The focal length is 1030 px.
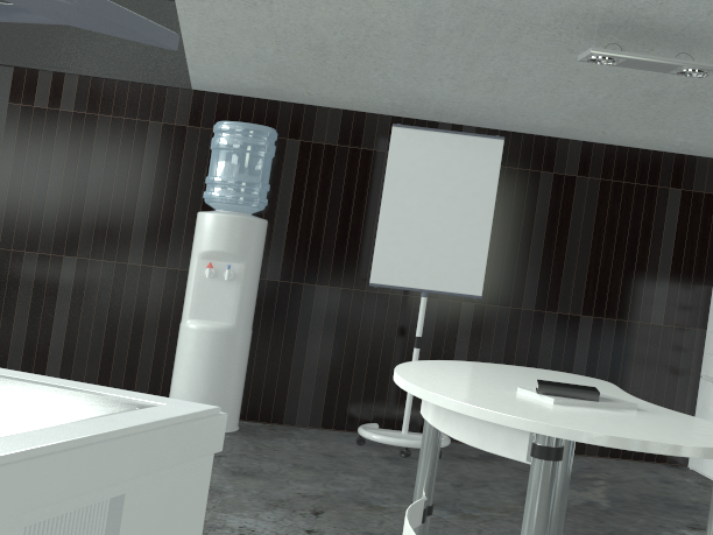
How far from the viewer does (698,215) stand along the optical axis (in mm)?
6574

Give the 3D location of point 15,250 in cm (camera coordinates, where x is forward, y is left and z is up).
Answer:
(625, 205, 11)

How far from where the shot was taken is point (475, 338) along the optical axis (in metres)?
6.48

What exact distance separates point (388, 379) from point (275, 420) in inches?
29.2

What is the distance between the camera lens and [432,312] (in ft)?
21.2

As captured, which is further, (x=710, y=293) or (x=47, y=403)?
(x=710, y=293)

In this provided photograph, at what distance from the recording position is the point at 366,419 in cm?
646

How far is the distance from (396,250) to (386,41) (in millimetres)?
1360

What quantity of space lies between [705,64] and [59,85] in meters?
3.76

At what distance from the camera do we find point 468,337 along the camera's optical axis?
6482 mm

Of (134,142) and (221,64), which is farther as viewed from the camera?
(134,142)

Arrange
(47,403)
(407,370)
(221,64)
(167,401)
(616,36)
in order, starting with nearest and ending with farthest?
(47,403) < (167,401) < (407,370) < (616,36) < (221,64)

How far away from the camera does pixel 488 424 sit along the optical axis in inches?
114

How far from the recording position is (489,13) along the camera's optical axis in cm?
467

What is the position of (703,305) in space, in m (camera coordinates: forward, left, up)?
(6.59, -2.22, -0.25)

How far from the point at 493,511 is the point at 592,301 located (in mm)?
2122

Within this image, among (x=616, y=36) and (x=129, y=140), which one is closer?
(x=616, y=36)

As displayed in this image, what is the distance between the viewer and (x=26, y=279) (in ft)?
20.5

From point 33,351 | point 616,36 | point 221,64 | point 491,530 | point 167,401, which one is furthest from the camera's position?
point 33,351

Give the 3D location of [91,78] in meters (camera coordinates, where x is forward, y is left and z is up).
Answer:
(6.28, 1.61, 1.15)

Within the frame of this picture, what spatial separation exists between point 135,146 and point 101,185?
314 millimetres

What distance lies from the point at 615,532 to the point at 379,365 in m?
2.12

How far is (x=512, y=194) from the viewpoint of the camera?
255 inches
